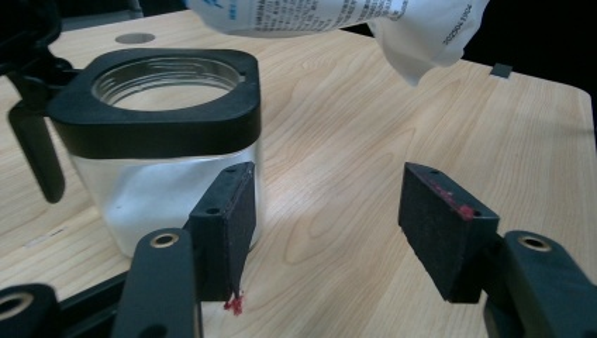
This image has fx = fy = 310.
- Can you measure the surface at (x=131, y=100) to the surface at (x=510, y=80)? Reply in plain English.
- Roughly 41.2 centimeters in a straight line.
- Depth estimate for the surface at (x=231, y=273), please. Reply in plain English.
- It's about 7.4 centimeters away.
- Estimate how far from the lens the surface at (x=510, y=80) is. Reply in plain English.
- 36.9 centimeters or so.
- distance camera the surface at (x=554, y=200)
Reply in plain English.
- 20.3 centimeters.
